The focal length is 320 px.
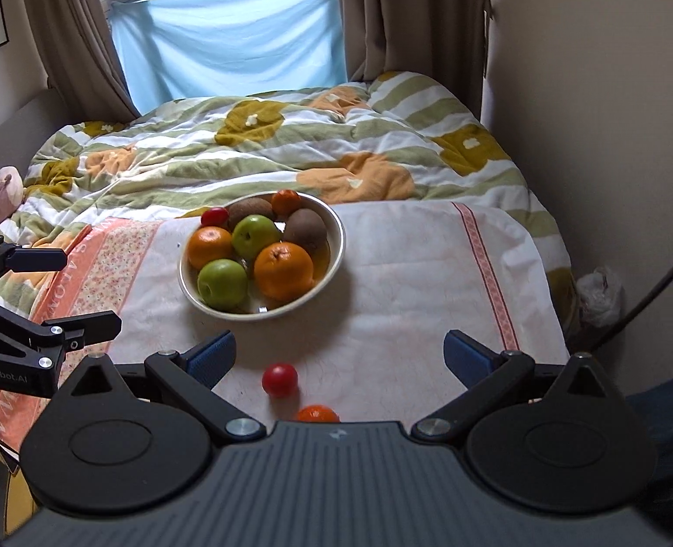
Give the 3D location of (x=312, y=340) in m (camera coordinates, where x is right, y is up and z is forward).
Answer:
(-0.024, -0.067, 0.324)

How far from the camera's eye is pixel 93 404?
0.054 metres

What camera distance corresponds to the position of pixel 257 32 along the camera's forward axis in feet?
3.870

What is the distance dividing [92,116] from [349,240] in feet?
5.640

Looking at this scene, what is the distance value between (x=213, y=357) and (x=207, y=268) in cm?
23.0

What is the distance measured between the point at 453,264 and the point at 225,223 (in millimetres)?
285

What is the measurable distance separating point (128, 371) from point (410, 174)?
30.45 inches

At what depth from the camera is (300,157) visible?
2.784ft

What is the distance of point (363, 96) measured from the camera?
3.718ft

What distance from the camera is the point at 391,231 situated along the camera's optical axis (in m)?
0.414

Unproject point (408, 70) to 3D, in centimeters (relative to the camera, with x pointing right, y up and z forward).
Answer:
(28.8, 79.9, 108.1)

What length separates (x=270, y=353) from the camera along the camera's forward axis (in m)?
0.316

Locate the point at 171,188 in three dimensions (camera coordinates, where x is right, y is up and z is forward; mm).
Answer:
(-493, 249, 857)

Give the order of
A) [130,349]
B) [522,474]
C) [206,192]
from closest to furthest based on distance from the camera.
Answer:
[522,474] → [130,349] → [206,192]

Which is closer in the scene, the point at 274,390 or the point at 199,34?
the point at 274,390

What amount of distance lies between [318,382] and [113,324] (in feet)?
0.628

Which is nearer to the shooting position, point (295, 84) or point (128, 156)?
point (128, 156)

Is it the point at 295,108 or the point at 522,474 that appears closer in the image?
the point at 522,474

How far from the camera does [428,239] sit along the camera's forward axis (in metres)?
0.400

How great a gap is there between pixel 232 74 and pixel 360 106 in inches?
29.24

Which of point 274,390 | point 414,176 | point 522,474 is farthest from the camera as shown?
point 414,176

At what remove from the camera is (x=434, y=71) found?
115.6cm

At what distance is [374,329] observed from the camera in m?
0.327
